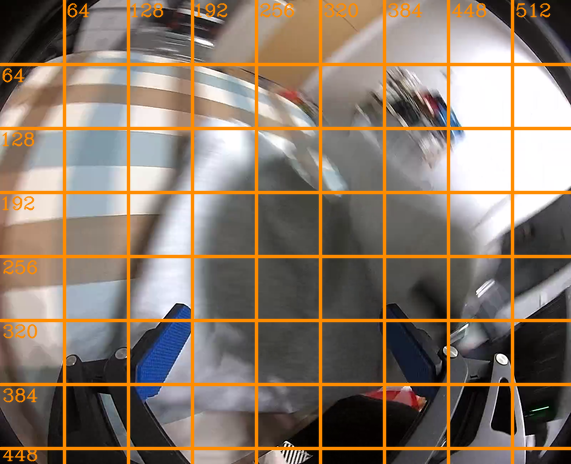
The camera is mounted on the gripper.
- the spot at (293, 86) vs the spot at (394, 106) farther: the spot at (293, 86)
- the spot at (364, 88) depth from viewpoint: 1.5 m
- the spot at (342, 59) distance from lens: 1.6 m
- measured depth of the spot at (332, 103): 1.8 m
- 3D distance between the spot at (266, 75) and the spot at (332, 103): 0.7 m
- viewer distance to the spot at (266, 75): 1.7 m
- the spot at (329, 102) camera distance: 1.8 m
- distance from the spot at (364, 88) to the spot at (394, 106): 0.6 m
